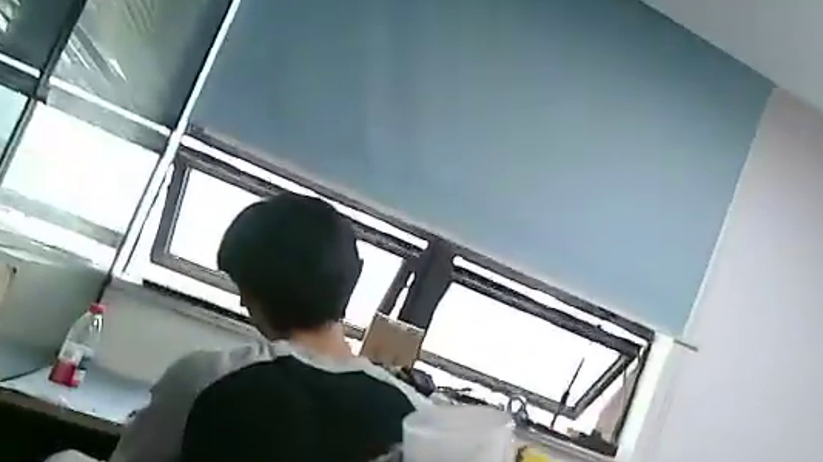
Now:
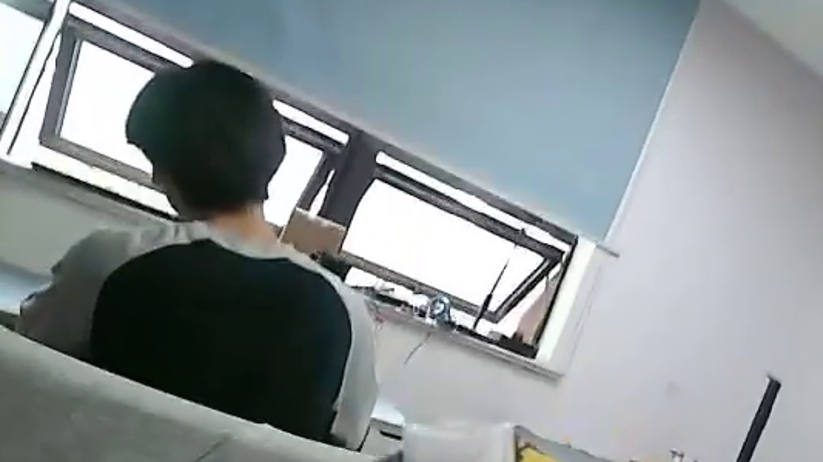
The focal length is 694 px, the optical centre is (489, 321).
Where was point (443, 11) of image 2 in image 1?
[516, 124]
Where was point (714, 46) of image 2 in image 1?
[787, 140]
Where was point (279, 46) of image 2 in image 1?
[365, 165]
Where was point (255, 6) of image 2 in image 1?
[343, 131]
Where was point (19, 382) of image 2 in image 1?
out of view
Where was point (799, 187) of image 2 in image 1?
out of view
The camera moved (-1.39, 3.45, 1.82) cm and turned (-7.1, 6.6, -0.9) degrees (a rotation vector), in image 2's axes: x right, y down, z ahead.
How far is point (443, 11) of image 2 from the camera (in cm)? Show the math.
In image 1: (516, 124)
Lens distortion: small
With the camera's turn undone = (516, 124) rotated by (7.1, -6.6, 0.9) degrees = (439, 26)
Disparity in y = 26 - 11 = 15 px
Pixels from centre = 26 - 321 = -295 px
Depth = (focal length * move down - pixels from centre * move ahead) / disparity = (694 * 3.45 - (-295) * 1.82) / 15 = (2394.3 - (-536.9)) / 15 = 2931.2 / 15 = 195.4 cm
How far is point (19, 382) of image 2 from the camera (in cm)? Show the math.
In image 1: out of view, so can't triangulate
Depth ~ 43.3 cm
